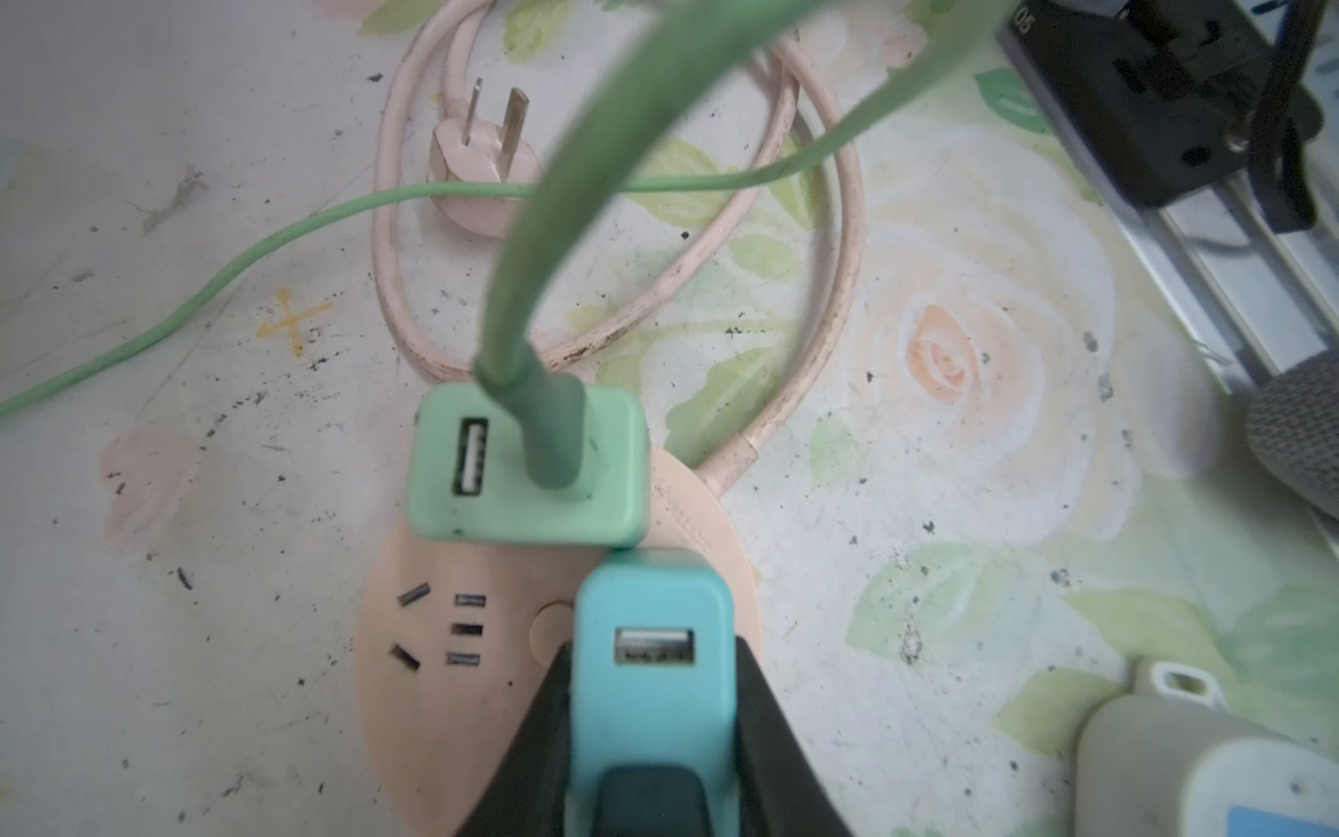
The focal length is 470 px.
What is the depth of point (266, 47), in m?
0.190
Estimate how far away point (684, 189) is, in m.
0.173
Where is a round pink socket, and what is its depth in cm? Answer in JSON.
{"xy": [448, 696], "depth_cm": 11.2}
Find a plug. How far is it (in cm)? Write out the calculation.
Position in the image: (653, 653)
Edge pixels: (570, 691), (736, 692)
Size in pixels = √((736 − 570)² + (692 − 691)²) = 166 px
Physical size ≈ 2.6 cm
Distance = focal length × physical size ÷ size in pixels = 470 × 2.6 ÷ 166 = 7.4 cm
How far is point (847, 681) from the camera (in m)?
0.138
